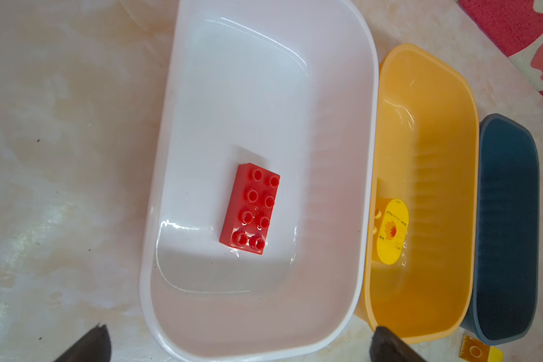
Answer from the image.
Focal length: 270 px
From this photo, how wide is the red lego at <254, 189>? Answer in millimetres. For the red lego at <254, 189>, the width is 36 millimetres.
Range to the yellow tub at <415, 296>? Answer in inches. The estimated depth of the yellow tub at <415, 296> from the camera is 11.9 inches.
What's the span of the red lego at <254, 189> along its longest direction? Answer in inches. Based on the photo, the length of the red lego at <254, 189> is estimated at 2.4 inches.
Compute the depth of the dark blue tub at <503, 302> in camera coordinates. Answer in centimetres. The dark blue tub at <503, 302> lies at roughly 37.0 centimetres from the camera.
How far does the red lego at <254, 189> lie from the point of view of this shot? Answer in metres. The red lego at <254, 189> is at a depth of 0.217 metres.
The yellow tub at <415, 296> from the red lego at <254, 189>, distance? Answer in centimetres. Measured in 3D, the distance from the yellow tub at <415, 296> to the red lego at <254, 189> is 23.4 centimetres.
